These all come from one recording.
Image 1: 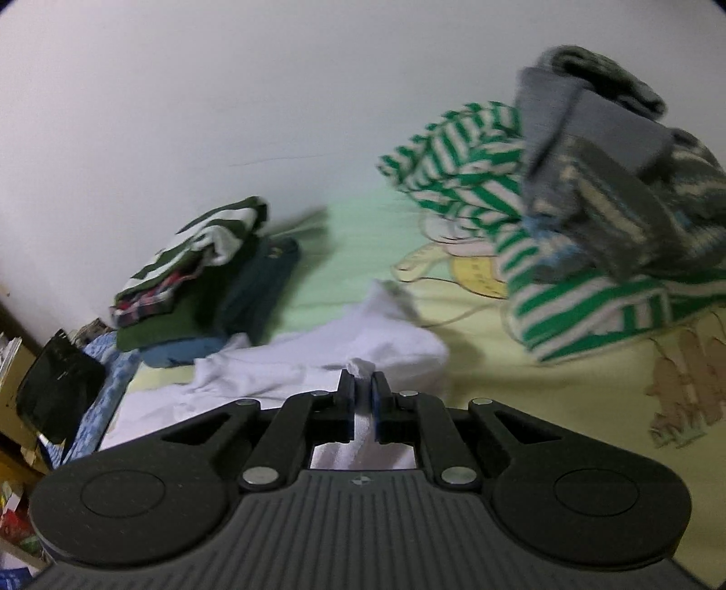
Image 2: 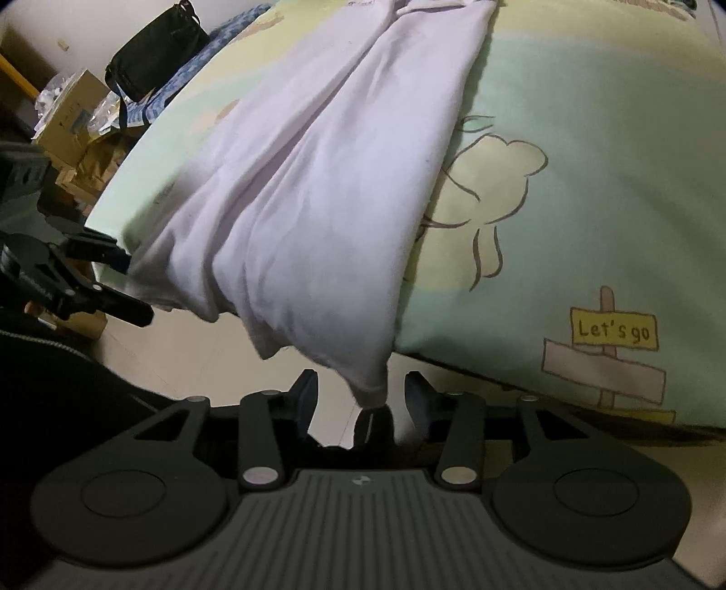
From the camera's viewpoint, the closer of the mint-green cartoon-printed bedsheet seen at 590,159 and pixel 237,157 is the mint-green cartoon-printed bedsheet seen at 590,159.
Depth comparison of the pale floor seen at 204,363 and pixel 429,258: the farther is the pale floor seen at 204,363.
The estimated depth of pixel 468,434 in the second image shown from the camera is 7.0 centimeters.
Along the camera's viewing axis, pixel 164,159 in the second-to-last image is 45.0 centimeters out.
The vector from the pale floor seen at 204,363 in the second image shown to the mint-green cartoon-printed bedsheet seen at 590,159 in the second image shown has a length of 124.4 centimeters.
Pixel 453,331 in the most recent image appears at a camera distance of 14.3 centimeters.
